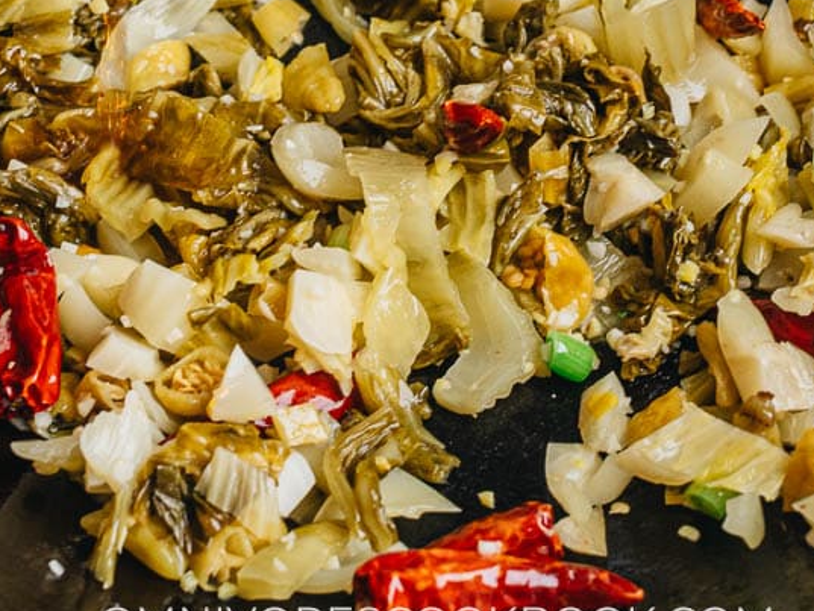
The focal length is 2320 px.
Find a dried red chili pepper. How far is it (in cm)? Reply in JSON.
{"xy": [479, 590], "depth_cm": 45.0}
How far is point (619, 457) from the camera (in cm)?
49.5
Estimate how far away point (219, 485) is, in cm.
47.4
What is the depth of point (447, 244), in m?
0.531
